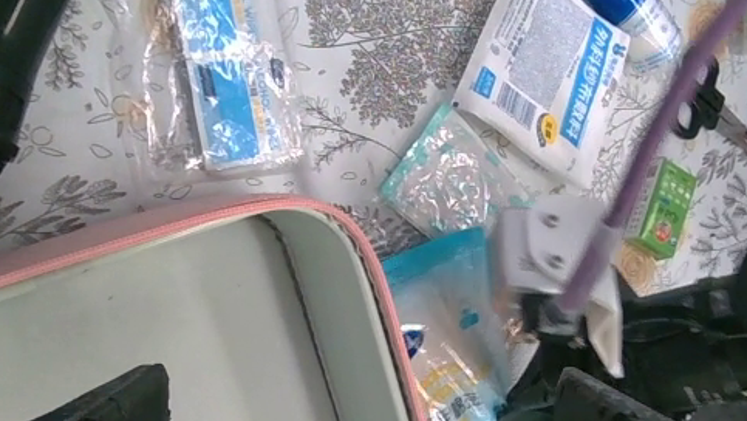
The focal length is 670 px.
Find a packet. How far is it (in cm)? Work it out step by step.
Pixel: (542, 78)
Edge pixels: (519, 147), (583, 1)
Apparent size = √((583 − 519)² + (147 − 1)²) = 159 px
Actual size ≈ 9.5 cm
Distance from the camera = focal length × actual size ÷ apparent size = 670 × 9.5 ÷ 159 = 40.0 cm
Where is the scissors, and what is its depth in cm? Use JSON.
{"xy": [710, 113], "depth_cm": 46.8}
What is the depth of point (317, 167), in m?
0.341
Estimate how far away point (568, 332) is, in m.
0.270
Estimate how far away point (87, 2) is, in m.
0.283
